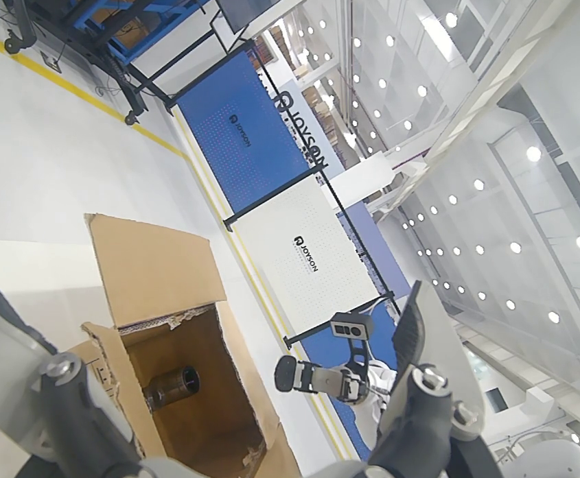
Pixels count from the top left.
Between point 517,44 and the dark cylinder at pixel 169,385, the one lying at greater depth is point 517,44.
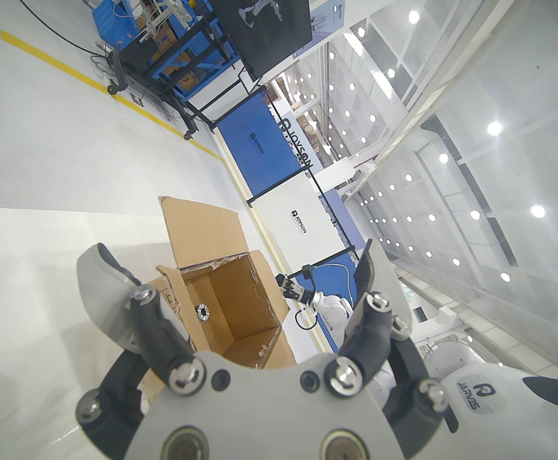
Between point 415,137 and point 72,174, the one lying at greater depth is point 415,137.
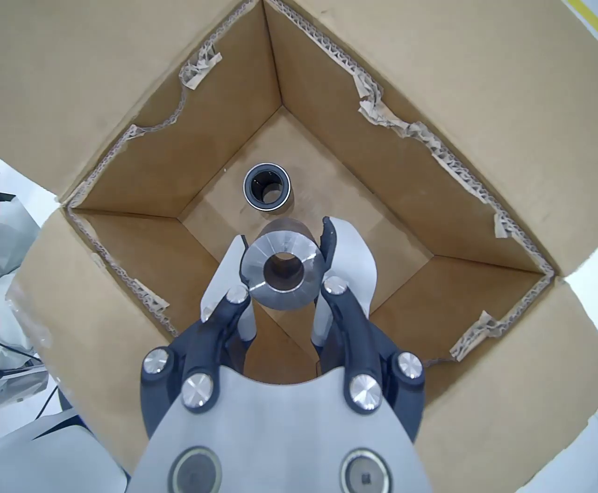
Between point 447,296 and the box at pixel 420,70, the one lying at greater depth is point 447,296.
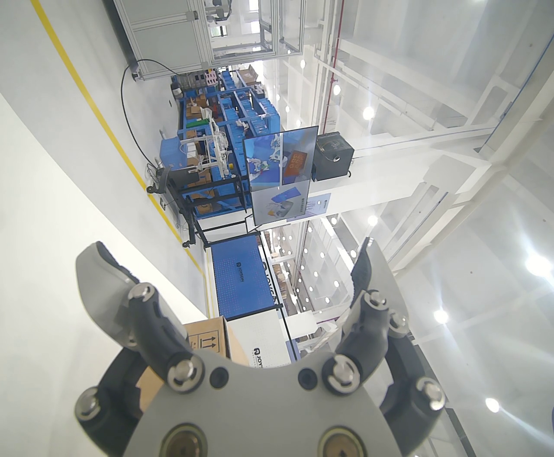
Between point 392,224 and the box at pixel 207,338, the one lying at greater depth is point 392,224.
